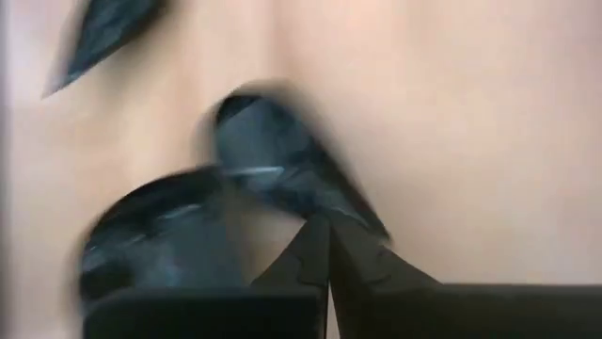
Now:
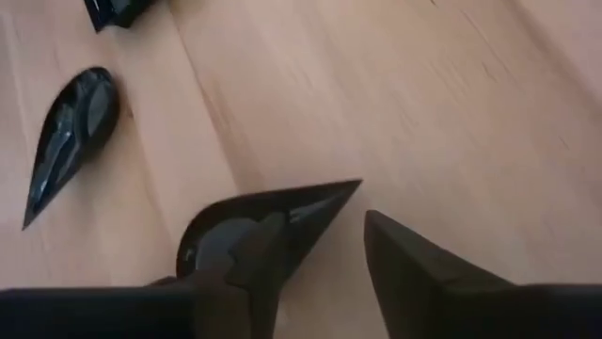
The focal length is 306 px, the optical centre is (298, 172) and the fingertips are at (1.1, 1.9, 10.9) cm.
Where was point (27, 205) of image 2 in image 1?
[57, 70]
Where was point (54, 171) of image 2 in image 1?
[100, 38]
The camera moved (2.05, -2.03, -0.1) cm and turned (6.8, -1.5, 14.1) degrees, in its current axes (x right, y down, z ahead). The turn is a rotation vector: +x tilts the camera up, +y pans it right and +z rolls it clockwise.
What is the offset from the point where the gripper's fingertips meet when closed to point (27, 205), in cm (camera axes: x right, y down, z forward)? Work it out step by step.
In image 1: (57, 70)
Lens distortion: small
Corrected for the turn = (57, 70) rotated by (-6.8, 1.5, -14.1) degrees = (62, 168)
Parallax in y = 168 - 205 = -37 px
Pixels from centre = 168 - 172 = -4 px
Depth = (focal length × move down - pixels from centre × move ahead) / parallax = (306 × (-2.03) - (-4) × (-0.1)) / (-37) = (-621.18 - 0.4) / (-37) = -621.58 / (-37) = 16.8 cm
Right of the camera ≈ -15.1 cm
Down from the camera ≈ 1.9 cm
Offset = (right, down, depth) - fingertips = (-15.1, 1.9, 16.8) - (1.1, 1.9, 10.9) = (-16.2, 0.0, 5.9) cm
Between the fingers? no
